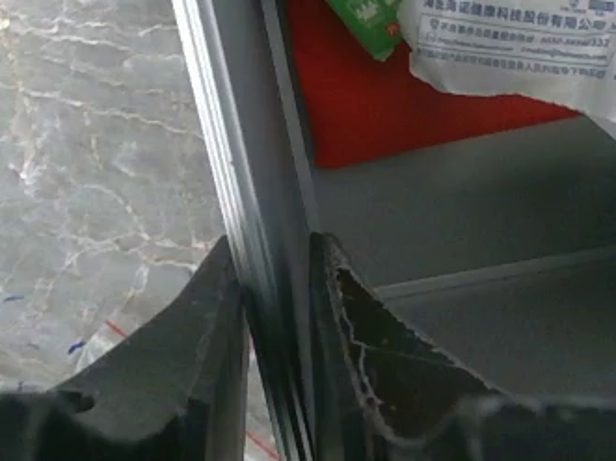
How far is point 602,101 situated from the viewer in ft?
0.54

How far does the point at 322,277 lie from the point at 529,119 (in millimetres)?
119

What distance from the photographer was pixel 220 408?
0.09 metres

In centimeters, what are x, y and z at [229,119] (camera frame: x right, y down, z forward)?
(-1.1, -1.6, 11.4)

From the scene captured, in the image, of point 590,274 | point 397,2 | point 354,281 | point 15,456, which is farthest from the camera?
point 590,274

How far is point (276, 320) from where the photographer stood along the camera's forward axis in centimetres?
12.5

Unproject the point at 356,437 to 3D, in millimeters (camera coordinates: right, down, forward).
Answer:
(4, 18, 71)

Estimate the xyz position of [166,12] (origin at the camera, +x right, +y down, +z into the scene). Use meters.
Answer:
(-0.039, -0.060, 0.217)

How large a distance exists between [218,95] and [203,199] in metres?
0.13

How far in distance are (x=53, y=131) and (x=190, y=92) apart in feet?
0.14

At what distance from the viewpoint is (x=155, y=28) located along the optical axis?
8.59 inches

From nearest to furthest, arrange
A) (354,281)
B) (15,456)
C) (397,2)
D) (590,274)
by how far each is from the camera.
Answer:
(15,456), (354,281), (397,2), (590,274)

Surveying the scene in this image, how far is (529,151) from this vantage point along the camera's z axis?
8.94 inches

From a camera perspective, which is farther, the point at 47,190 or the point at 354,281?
the point at 47,190

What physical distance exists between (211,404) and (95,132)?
16.2 cm

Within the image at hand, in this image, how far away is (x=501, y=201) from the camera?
232mm

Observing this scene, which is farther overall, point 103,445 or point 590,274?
point 590,274

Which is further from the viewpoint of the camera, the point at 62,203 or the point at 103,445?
the point at 62,203

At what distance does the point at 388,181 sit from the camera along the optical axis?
0.23 meters

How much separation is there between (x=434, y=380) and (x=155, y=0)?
16.3 cm

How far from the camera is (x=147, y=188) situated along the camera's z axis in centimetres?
23.5

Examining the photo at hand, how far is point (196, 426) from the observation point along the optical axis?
0.237 ft
